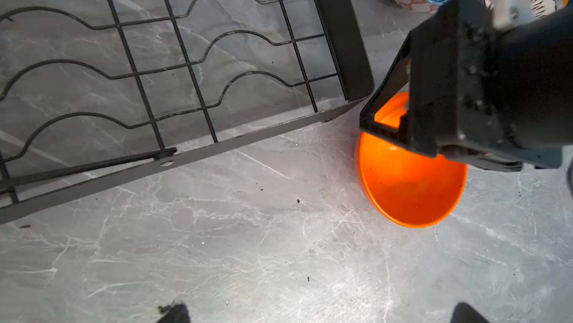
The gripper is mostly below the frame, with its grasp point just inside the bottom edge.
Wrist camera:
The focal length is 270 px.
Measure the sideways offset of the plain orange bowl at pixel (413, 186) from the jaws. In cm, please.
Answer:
I'd say 9.5 cm to the right.
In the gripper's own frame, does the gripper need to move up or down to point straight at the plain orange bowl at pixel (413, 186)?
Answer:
You'd move down.
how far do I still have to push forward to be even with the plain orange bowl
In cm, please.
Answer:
Approx. 17.3 cm.
